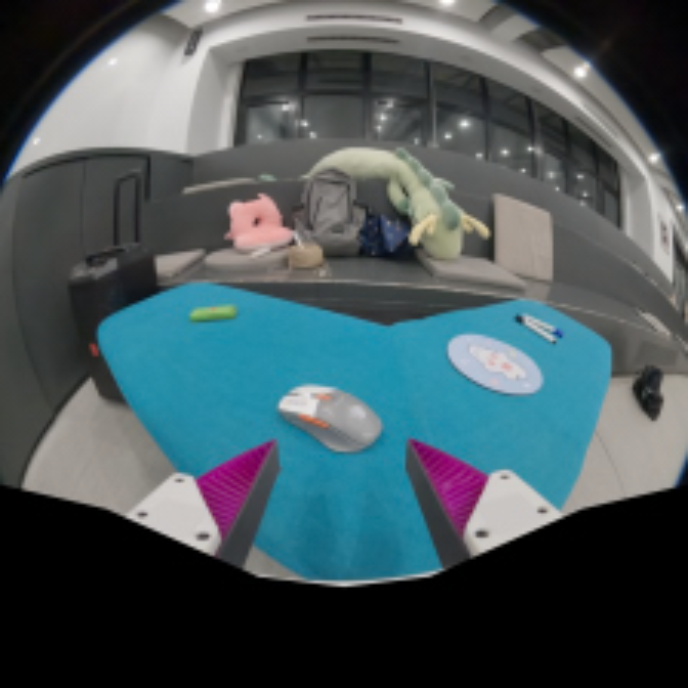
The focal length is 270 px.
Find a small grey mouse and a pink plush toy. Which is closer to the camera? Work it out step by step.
Small grey mouse: at (336, 419), depth: about 28.6 cm
Pink plush toy: at (253, 225), depth: about 121.5 cm
Comparison: 28.6 < 121.5
Closer: small grey mouse
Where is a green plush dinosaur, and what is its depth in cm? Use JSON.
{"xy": [440, 225], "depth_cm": 102.2}
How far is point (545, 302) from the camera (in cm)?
87.7
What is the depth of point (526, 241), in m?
1.233
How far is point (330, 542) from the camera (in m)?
0.182
